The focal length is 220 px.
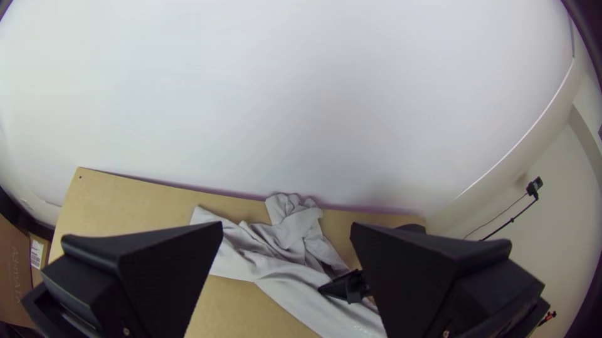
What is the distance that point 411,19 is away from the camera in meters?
0.23

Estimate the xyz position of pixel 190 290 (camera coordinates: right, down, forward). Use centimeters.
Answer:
(-3.8, 4.7, 6.9)

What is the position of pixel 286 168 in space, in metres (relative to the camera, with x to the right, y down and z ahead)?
(-0.001, -0.006, 0.481)

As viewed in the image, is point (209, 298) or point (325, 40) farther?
point (209, 298)

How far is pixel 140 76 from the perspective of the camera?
0.25 metres

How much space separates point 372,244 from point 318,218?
486 mm

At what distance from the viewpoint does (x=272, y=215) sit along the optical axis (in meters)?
0.51

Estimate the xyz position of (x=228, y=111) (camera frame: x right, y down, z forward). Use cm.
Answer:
(-9.6, -9.8, 33.8)

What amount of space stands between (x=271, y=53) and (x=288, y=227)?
367mm

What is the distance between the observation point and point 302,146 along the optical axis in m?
0.43

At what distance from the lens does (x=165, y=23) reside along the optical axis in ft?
0.66

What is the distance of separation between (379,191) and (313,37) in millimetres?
516

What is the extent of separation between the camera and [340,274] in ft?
1.56

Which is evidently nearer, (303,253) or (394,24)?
(394,24)

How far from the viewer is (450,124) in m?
0.43

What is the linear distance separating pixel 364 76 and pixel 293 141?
0.597 ft

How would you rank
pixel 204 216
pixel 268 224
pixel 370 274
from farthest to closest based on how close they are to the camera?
1. pixel 268 224
2. pixel 204 216
3. pixel 370 274

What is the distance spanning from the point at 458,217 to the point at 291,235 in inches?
57.99

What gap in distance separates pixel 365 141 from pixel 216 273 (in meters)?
0.41

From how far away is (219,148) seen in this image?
15.81 inches

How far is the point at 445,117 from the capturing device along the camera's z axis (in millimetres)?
406

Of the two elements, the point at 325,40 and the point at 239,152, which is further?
the point at 239,152

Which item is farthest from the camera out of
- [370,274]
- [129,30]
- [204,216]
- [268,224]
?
[268,224]
